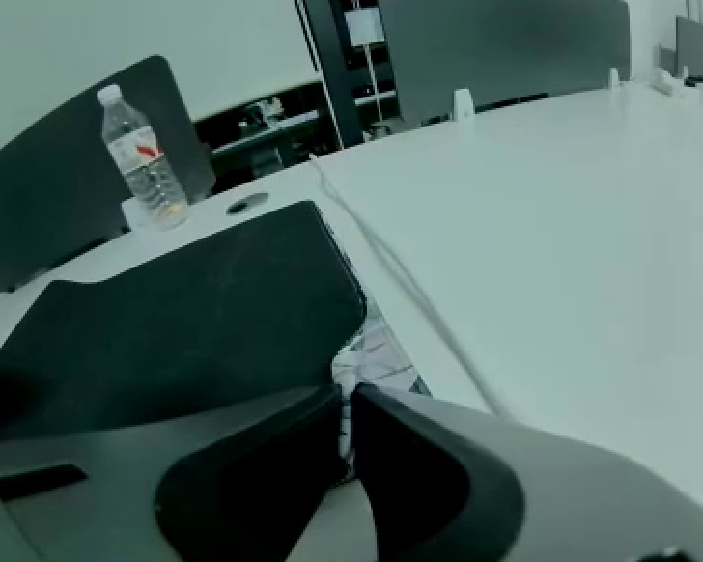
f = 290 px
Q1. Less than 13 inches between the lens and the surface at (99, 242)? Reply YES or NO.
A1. NO

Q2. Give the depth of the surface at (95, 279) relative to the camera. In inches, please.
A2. 13.3 inches

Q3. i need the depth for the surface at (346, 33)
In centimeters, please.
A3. 57.2 centimeters

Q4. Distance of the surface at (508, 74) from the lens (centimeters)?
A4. 47.1 centimeters

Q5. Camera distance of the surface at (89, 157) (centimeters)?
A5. 35.8 centimeters

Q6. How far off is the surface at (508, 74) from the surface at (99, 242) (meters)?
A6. 0.885 meters

